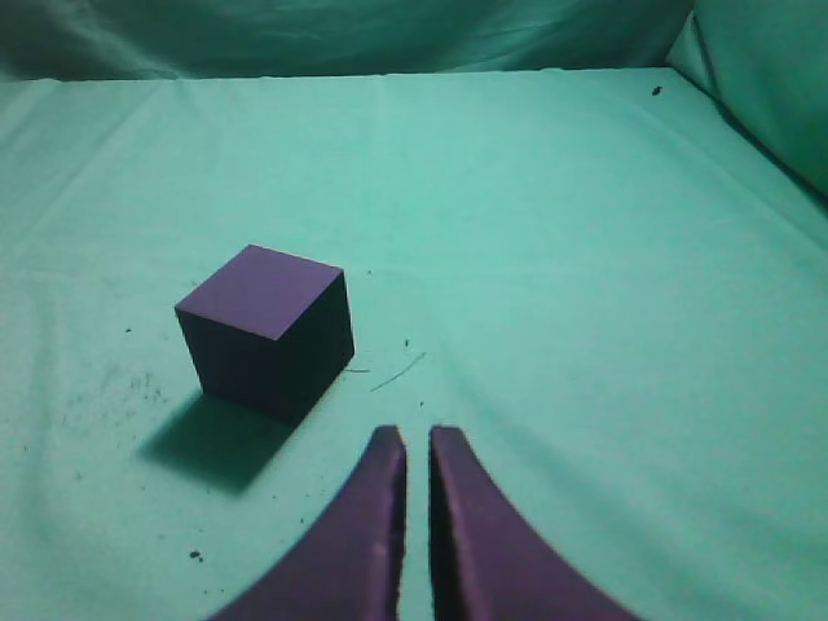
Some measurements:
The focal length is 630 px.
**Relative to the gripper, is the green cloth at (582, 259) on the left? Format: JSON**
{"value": false}

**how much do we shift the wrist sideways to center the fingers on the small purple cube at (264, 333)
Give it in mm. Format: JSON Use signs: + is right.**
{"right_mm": -58}

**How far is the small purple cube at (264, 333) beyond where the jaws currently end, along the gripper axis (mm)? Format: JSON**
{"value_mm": 133}

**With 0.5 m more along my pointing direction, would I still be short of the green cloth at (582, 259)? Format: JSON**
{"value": false}

